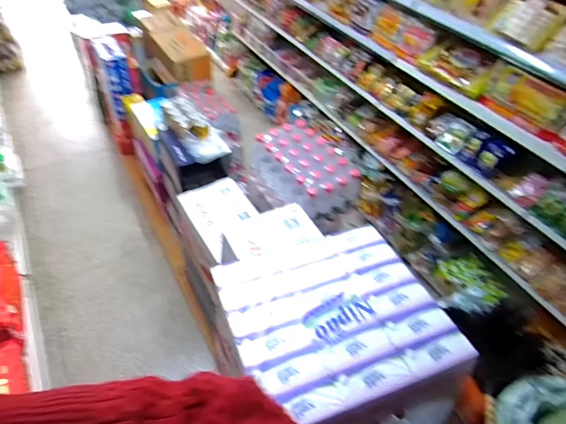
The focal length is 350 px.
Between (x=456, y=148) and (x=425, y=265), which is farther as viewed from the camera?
(x=425, y=265)

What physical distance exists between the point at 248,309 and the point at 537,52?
1.836 meters

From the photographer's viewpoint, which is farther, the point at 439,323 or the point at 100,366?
the point at 100,366

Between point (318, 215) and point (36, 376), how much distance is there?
1.377m

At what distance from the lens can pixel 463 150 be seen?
1932mm

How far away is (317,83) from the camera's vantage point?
9.080 feet

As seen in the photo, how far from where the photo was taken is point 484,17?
1751 millimetres

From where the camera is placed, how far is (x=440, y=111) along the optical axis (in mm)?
2032

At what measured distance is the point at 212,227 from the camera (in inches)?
54.00

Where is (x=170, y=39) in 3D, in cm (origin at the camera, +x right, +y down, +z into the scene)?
(-69.8, -106.6, 209.6)

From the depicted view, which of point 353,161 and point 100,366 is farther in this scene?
point 353,161

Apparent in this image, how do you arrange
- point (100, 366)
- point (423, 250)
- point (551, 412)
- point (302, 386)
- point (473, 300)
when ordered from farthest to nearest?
point (423, 250) → point (100, 366) → point (473, 300) → point (551, 412) → point (302, 386)

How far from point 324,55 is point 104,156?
5.828 feet

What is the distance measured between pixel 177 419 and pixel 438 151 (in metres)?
2.088

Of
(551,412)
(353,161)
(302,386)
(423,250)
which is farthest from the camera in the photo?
(353,161)

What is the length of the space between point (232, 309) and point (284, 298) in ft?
0.361

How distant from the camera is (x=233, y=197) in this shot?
1.504 m

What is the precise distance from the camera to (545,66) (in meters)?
1.741

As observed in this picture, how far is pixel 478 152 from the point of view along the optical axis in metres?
1.838

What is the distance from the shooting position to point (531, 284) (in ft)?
5.846

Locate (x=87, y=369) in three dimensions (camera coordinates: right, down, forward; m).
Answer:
(-0.918, 0.741, 1.545)

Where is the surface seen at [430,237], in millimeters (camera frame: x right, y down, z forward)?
(867, 150, 2181)

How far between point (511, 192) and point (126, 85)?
2270 millimetres
